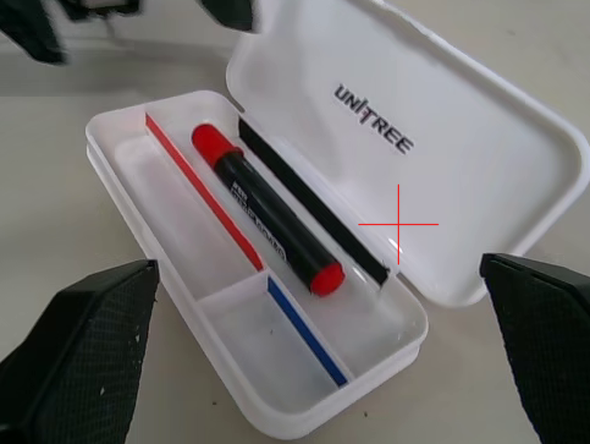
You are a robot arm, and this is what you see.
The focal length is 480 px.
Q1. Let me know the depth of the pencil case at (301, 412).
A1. 0.177 meters

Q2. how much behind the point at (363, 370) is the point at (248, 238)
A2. 0.047 meters

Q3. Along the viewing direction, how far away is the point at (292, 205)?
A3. 0.270 meters

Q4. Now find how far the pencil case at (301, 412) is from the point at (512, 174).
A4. 0.134 meters

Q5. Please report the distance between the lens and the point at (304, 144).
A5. 0.290 meters

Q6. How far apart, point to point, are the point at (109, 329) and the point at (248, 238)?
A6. 0.177 meters

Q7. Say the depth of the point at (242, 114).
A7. 0.304 meters

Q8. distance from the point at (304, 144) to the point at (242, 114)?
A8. 0.046 meters

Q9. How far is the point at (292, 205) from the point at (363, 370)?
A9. 0.103 meters

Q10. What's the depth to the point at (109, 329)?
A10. 0.075 meters

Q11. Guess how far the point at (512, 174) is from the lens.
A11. 0.212 meters

